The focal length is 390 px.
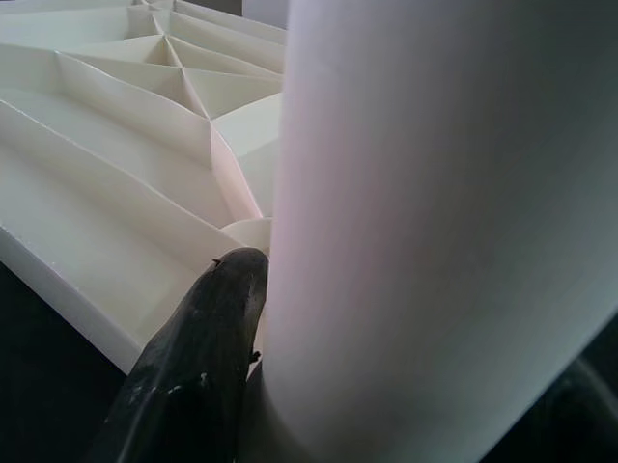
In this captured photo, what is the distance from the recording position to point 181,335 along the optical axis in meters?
0.06

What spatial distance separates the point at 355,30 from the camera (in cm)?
4.3

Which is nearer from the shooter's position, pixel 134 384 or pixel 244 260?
pixel 134 384

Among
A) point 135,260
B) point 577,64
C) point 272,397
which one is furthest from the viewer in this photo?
point 135,260

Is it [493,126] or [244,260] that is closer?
[493,126]

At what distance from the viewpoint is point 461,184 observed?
1.77 inches

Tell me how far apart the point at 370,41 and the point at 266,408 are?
55mm

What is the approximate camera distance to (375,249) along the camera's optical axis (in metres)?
0.05

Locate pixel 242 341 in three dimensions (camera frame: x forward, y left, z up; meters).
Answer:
(0.066, 0.011, -0.019)

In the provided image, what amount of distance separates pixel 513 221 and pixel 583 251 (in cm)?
1.1

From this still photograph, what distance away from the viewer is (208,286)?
2.79 inches

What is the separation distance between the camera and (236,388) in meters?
0.06

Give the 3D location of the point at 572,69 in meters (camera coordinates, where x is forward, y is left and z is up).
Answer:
(0.039, -0.027, 0.016)

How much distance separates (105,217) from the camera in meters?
0.17

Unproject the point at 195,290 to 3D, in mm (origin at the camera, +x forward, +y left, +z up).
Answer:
(71, 21, -12)

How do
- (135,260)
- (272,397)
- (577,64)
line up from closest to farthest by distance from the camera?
(577,64) < (272,397) < (135,260)

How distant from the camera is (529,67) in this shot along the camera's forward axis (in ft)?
0.13

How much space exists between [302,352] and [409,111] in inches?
1.39

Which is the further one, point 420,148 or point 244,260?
point 244,260

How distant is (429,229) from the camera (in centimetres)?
4.8

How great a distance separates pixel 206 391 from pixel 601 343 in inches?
2.44
